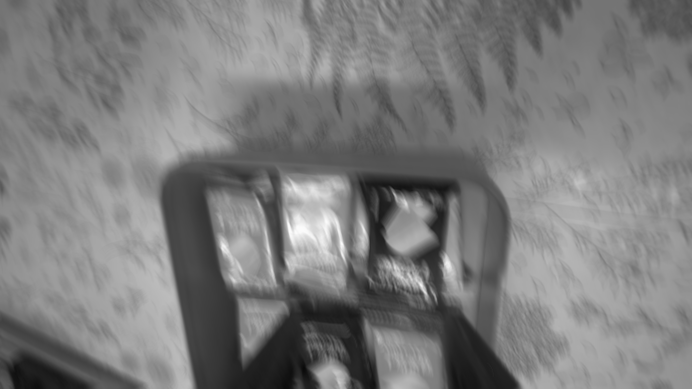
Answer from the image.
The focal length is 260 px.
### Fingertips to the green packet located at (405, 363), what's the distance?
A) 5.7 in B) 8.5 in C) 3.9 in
C)

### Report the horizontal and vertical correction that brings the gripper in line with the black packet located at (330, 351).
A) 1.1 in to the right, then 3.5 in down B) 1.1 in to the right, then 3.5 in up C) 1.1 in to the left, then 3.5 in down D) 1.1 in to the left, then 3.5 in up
C)

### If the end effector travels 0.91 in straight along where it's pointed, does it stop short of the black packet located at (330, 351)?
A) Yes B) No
A)

